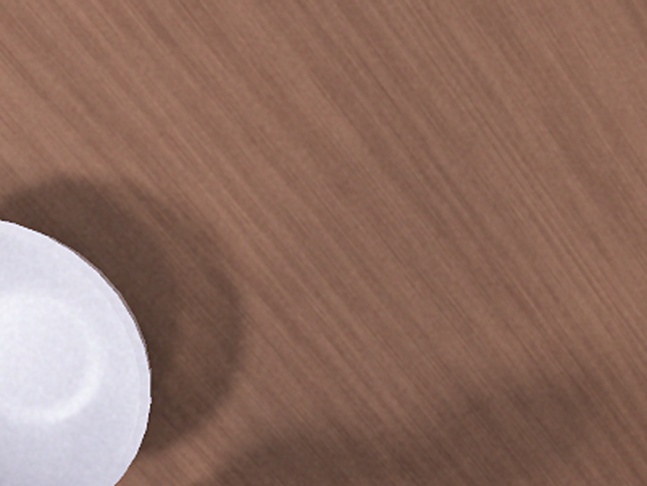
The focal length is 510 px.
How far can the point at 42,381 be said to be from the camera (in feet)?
0.556

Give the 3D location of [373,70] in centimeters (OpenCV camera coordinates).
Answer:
(1.6, -5.3, 16.0)

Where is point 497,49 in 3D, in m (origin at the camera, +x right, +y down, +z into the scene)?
(0.054, -0.060, 0.160)

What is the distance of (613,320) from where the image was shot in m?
0.173

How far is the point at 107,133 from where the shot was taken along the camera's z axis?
162mm

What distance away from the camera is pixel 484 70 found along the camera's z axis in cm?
16.1

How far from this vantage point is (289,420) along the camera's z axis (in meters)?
0.177

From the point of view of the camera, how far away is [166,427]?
177 mm

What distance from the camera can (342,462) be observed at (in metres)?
0.180

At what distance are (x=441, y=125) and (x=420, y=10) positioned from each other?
1.37 inches

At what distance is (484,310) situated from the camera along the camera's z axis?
0.565 feet

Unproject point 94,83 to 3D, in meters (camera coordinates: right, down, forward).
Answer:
(-0.070, -0.049, 0.160)

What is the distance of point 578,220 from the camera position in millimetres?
168
